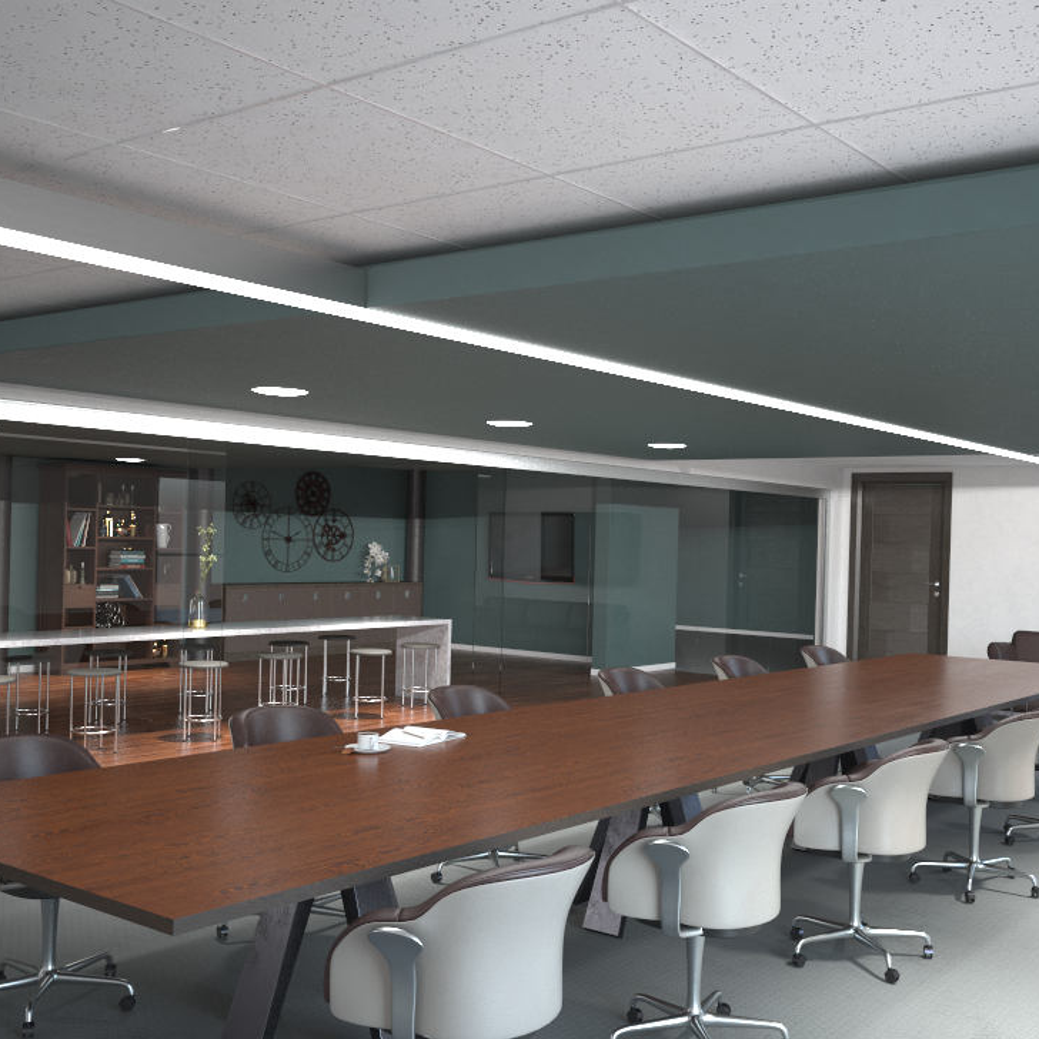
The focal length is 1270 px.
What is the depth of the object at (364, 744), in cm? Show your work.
Endpoints: (343, 746), (391, 746)
Physical size ≈ 15.2 cm
Apparent size = 391 - 343 = 48 px
Depth = focal length * physical size / apparent size = 1270 * 15.2 / 48 = 402.2 cm
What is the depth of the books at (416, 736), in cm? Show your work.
Endpoints: (386, 732), (463, 738)
Physical size ≈ 26.3 cm
Apparent size = sqrt((463 - 386)^2 + (738 - 732)^2) = 77 px
Depth = focal length * physical size / apparent size = 1270 * 26.3 / 77 = 433.8 cm
